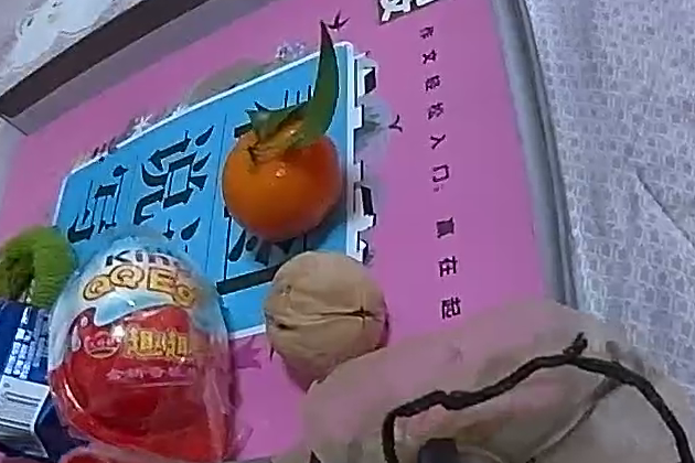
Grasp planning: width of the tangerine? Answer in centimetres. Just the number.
3.8
